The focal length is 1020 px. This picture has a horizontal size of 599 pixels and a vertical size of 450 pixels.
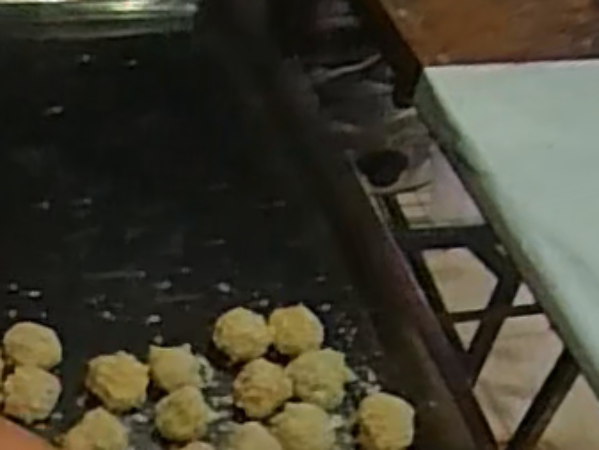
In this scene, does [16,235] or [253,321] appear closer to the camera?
[253,321]

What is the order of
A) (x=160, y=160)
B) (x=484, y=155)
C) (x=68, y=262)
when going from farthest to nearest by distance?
(x=160, y=160)
(x=68, y=262)
(x=484, y=155)

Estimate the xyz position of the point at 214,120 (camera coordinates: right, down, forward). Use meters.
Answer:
(-0.068, -0.082, 0.811)

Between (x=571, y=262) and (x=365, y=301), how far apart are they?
0.589ft

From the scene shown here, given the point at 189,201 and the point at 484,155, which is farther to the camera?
the point at 189,201

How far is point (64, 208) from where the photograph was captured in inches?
28.16

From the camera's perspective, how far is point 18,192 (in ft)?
2.361

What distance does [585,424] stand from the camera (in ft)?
5.009

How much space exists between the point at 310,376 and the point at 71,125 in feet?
1.051

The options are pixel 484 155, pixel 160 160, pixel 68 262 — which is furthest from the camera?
pixel 160 160

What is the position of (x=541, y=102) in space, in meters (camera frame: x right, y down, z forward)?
(0.139, -0.070, 0.628)

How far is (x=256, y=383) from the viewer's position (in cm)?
59.1

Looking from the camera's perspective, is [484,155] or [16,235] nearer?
[484,155]

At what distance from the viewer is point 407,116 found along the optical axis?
1.228m

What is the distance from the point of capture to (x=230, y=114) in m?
0.812

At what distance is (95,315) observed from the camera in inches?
25.38

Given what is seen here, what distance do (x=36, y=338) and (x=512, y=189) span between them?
10.94 inches

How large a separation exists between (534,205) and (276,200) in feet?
0.697

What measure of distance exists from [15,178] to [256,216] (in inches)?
7.13

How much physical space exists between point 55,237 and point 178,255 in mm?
88

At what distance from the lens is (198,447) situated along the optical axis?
1.842ft

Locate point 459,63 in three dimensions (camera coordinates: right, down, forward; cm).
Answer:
(9.4, -9.5, 64.0)

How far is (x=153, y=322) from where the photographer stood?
0.639 meters
